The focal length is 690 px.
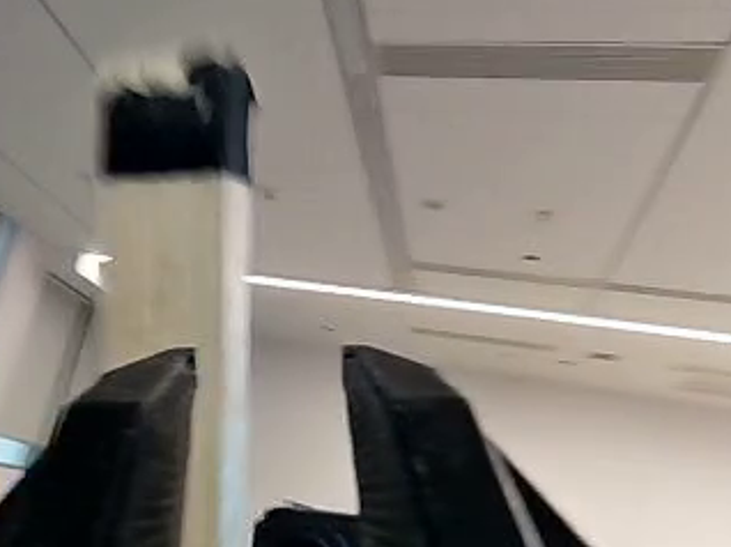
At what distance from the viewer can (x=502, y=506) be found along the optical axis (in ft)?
0.21

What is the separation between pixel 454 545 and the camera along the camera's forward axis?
0.197 feet

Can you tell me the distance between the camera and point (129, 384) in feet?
0.24

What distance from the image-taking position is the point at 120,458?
0.06 m

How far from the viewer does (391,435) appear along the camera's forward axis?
0.07m

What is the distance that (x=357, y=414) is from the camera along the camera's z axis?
0.09 meters

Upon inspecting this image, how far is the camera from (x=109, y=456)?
6.3cm

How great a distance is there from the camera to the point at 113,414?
0.07 m
